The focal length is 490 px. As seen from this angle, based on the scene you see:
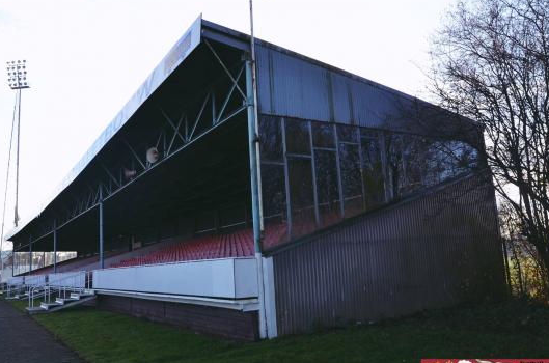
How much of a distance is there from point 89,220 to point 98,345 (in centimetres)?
2399

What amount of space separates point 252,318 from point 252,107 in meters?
4.82

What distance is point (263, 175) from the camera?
11.4 meters

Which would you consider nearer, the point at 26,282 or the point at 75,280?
the point at 75,280

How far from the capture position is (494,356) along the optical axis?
8.20m

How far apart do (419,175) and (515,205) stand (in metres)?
2.69

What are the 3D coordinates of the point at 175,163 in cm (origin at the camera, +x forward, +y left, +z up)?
(1727, 350, 65)

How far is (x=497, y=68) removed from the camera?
39.8 ft

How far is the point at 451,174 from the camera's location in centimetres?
1504

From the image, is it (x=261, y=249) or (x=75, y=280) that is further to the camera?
(x=75, y=280)

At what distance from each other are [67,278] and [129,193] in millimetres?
6321

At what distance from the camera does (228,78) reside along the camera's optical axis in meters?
13.1

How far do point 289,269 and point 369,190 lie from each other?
3.61 m

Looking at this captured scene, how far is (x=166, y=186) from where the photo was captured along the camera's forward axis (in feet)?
71.3

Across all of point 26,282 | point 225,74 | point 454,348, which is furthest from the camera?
point 26,282

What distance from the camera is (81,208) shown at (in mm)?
30576

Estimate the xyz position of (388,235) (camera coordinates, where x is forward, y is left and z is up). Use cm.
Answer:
(1317, -308, -147)

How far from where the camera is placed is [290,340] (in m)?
10.2

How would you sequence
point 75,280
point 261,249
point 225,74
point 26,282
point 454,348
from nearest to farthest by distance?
point 454,348
point 261,249
point 225,74
point 75,280
point 26,282

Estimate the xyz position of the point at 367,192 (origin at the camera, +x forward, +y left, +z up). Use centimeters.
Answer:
(1327, -254, -29)

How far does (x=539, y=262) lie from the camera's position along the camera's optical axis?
13.4 m

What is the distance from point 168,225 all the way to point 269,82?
21.8 meters

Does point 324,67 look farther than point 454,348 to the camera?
Yes
